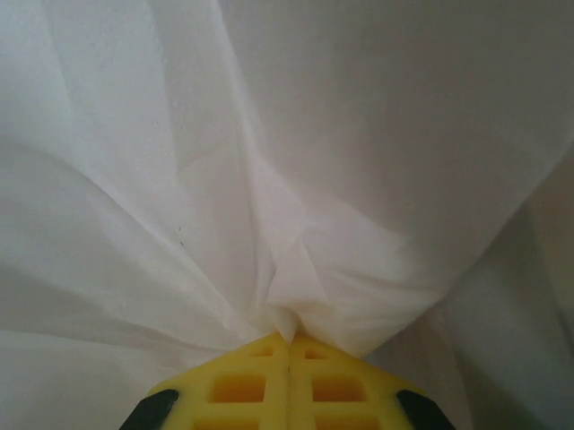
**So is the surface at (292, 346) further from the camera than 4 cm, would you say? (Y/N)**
Y

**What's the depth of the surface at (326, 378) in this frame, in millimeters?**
71 mm

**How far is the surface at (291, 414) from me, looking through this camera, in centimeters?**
5.8 cm

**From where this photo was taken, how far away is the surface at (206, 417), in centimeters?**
5.8 cm

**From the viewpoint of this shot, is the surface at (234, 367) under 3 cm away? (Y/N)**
N

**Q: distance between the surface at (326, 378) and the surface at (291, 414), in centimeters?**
1.5 cm

